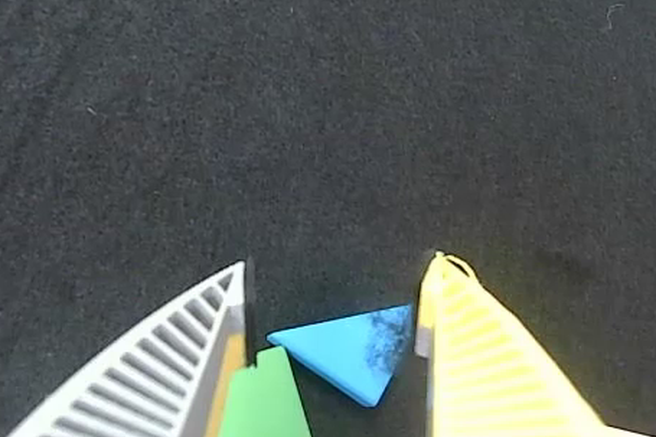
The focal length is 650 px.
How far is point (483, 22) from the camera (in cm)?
23.7
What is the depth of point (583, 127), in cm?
23.0
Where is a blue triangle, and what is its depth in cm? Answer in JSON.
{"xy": [348, 352], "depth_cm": 18.1}
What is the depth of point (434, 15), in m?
0.23
